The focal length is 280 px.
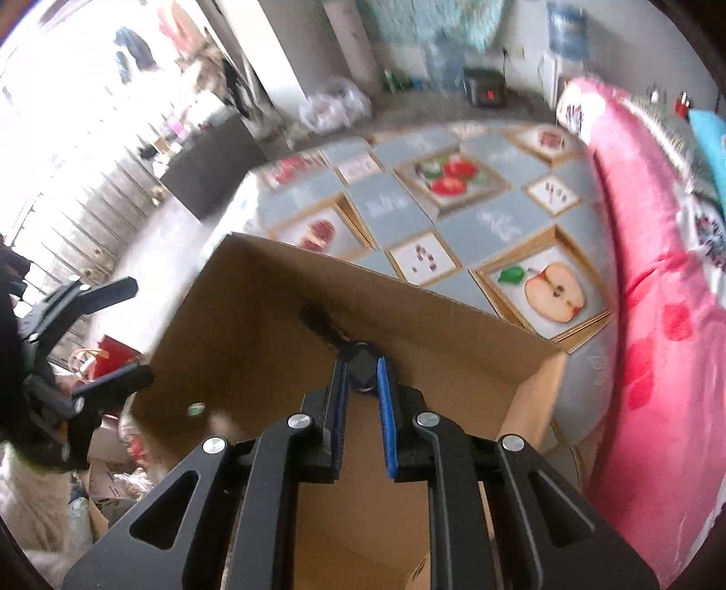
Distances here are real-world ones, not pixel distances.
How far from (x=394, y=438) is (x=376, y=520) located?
19.7cm

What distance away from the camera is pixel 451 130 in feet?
1.35

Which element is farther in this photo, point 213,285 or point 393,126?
point 393,126

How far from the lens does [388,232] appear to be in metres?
0.33

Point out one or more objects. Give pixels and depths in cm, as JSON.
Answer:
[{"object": "watch", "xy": [360, 363], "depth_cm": 24.8}, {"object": "box", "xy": [254, 327], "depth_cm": 31.2}]

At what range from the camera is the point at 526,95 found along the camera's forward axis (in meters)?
1.20

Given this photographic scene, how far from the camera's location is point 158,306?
120.3 cm

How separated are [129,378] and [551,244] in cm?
44.4

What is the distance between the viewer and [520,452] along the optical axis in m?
0.06

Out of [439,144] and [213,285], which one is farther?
[439,144]

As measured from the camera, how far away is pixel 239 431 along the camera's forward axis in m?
0.26

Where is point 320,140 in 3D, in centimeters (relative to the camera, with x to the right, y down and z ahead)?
(-22.9, -91.0, 139.2)

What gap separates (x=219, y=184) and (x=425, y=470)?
65.71 inches

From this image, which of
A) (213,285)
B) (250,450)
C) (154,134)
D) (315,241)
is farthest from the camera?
(154,134)

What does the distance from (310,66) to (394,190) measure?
5.442 ft

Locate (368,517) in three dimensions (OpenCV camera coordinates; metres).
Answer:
(0.007, 0.196, 0.197)

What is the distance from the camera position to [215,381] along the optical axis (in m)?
0.28

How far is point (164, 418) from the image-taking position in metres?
0.22
